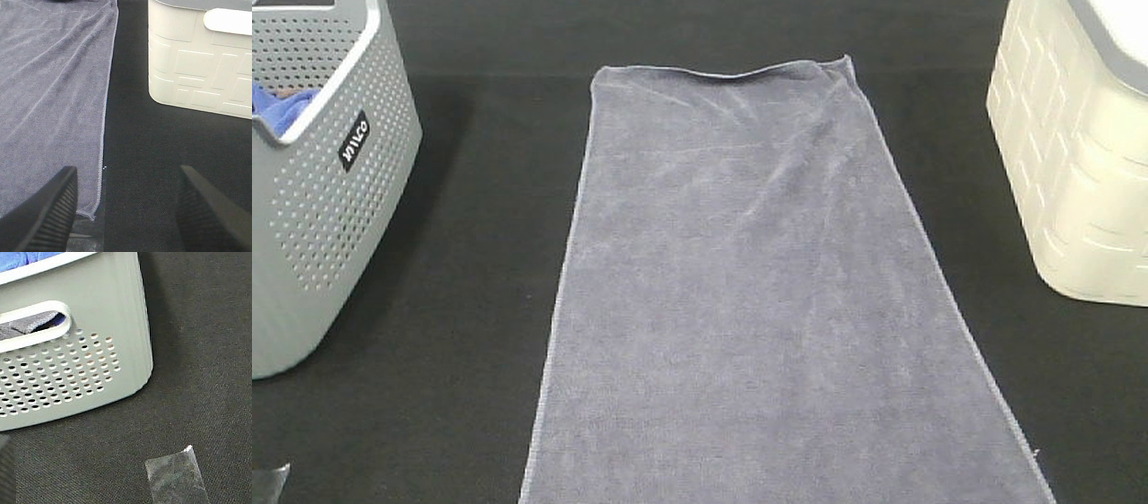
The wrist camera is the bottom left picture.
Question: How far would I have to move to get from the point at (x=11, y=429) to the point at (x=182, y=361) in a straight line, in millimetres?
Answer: Close to 184mm.

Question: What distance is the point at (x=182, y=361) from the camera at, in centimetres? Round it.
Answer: The depth is 46cm.

